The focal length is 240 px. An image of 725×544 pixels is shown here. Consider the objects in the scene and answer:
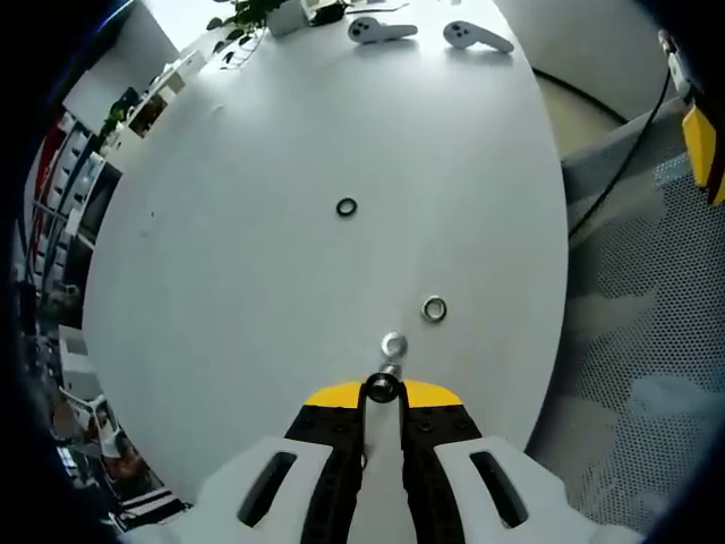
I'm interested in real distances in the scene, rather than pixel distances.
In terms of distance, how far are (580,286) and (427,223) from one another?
0.515 feet

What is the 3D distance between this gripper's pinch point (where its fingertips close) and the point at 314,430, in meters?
0.062

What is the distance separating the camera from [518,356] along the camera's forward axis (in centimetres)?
15.9

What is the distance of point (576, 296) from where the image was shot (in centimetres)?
16.3

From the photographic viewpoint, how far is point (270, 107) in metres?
0.275

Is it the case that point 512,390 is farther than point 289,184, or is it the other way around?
point 289,184

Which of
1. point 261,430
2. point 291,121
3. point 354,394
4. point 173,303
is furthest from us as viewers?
point 291,121

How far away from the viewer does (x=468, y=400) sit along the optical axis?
15.8cm

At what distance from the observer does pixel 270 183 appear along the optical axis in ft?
0.759

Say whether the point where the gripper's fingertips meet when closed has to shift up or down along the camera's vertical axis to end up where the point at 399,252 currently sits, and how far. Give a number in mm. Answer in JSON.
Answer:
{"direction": "up", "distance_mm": 70}

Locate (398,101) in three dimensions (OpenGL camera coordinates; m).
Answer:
(0.025, 0.212, -0.235)

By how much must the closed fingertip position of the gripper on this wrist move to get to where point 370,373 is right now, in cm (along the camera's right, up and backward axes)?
(-0.3, -2.4, -5.0)

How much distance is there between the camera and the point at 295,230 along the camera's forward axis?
21.1 cm

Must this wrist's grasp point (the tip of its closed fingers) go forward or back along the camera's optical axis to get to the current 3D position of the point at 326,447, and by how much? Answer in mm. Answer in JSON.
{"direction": "back", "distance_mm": 67}

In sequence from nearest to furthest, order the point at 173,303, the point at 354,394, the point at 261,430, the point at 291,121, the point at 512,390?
the point at 354,394 → the point at 512,390 → the point at 261,430 → the point at 173,303 → the point at 291,121

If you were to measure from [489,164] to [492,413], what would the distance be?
0.223 metres

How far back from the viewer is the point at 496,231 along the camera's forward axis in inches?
7.21

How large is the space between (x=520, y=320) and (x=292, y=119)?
34.4cm

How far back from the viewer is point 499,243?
0.181m

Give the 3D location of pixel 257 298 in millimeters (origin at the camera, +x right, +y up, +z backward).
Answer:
(-111, -21, -202)

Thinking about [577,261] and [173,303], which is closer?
[577,261]

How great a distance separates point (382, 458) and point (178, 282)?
0.991ft

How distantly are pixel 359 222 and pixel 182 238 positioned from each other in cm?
25.0

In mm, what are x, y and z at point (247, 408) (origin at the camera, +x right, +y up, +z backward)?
(-126, -127, -180)

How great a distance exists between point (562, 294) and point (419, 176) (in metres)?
0.167

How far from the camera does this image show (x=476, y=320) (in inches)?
6.73
